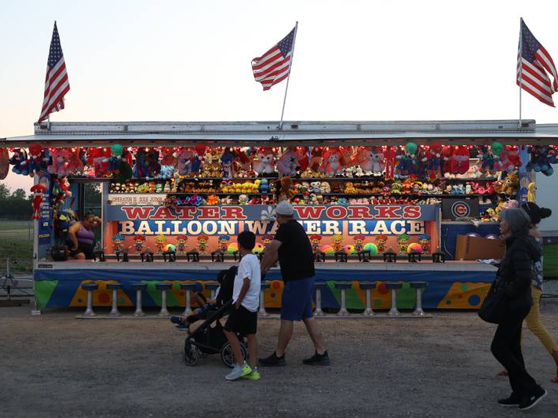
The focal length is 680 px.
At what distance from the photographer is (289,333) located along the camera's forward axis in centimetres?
791

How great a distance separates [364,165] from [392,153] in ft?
1.77

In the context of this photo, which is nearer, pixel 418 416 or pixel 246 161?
pixel 418 416

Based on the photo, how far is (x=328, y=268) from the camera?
12079 mm

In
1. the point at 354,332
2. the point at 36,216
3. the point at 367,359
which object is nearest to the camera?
the point at 367,359

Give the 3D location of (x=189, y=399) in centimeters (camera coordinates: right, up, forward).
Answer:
(-85, -182, 653)

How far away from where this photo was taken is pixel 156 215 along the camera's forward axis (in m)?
14.0

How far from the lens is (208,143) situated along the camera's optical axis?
12.3 metres

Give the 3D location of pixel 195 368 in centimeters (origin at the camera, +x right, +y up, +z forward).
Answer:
(-96, -184, 786)

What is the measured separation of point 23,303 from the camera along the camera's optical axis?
13567 mm

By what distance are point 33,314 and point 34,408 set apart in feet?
20.6

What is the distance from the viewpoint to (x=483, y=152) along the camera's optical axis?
12.4 m

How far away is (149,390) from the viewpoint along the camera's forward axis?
22.6 ft

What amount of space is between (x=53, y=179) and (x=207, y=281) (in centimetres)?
367

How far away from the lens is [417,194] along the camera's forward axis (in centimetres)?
1416

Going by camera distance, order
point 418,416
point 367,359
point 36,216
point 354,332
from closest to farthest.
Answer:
point 418,416
point 367,359
point 354,332
point 36,216

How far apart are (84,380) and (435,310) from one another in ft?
23.6

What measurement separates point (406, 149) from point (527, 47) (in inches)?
136

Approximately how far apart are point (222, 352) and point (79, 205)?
805cm

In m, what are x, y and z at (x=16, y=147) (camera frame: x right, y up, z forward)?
(-4.70, 1.10, 12.27)

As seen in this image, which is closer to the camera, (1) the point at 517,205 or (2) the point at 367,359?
(2) the point at 367,359

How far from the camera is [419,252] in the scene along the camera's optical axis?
1283 centimetres

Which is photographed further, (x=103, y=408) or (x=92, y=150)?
(x=92, y=150)
